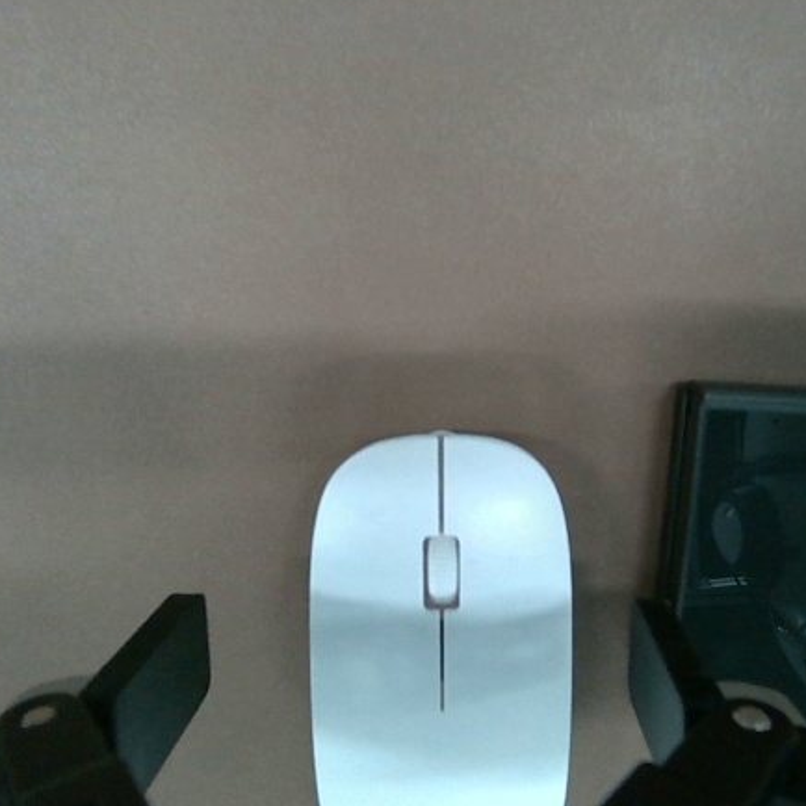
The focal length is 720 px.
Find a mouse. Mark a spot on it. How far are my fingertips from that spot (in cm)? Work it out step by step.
Where the fingertips would meet: pixel (419, 642), depth ≈ 16.4 cm
Mouse: pixel (441, 548), depth ≈ 15.0 cm
Ahead = object depth - fingertip depth = 15.0 - 16.4 = -1.4 cm
Right of the fingertips ≈ 0.5 cm
Down from the fingertips ≈ -2.5 cm
Total distance = √(ahead² + right² + down²) = √((-1.4)² + 0.5² + (-2.5)²) = 2.9 cm
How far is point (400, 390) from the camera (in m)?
0.17
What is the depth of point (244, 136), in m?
0.16
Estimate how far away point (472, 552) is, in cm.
15.1
